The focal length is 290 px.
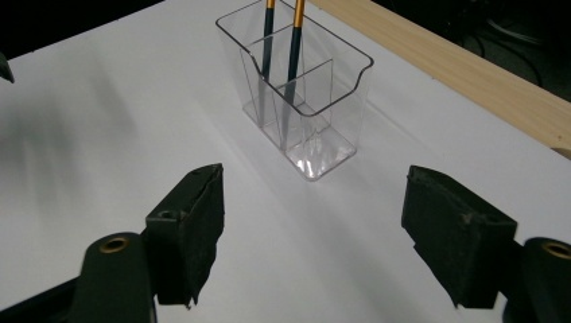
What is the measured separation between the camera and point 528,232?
8.77 inches

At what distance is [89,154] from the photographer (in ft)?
1.034

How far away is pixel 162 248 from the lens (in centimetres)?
6.8

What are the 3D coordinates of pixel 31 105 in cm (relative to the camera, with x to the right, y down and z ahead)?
(-32.2, -7.1, 36.9)

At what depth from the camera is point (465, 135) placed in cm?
28.0

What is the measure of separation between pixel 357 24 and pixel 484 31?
4.889ft

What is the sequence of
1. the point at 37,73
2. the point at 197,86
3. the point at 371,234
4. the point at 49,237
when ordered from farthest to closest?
1. the point at 37,73
2. the point at 197,86
3. the point at 49,237
4. the point at 371,234

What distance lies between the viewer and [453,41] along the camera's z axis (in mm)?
1432

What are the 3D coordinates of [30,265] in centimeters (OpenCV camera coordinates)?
(-21.8, 8.9, 24.9)

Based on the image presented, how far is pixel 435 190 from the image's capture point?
0.083m

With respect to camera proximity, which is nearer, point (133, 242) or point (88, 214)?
point (133, 242)

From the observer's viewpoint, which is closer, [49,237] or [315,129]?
[315,129]

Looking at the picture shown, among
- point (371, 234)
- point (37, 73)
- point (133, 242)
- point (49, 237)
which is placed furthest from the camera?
point (37, 73)

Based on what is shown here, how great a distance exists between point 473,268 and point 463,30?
174.1 centimetres

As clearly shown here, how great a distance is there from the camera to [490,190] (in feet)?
0.803

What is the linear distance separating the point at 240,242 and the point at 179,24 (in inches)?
14.29

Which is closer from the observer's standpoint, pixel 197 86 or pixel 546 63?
pixel 197 86

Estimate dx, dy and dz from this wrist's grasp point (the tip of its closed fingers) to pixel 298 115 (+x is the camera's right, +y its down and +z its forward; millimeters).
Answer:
(0, -38, 88)

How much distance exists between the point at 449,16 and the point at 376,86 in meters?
1.306

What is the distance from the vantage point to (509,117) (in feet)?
1.057

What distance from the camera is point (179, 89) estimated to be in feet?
1.184

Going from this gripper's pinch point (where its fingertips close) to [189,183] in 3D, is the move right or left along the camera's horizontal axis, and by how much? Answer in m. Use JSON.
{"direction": "left", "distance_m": 0.036}

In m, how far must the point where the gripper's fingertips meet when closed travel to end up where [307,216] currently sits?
0.141

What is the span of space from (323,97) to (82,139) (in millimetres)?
273

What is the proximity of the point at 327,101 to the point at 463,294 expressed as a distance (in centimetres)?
21.4

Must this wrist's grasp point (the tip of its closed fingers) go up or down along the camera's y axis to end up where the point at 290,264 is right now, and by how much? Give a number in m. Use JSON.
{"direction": "down", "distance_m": 0.073}

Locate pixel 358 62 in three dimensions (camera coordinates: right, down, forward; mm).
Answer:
(53, -72, 212)
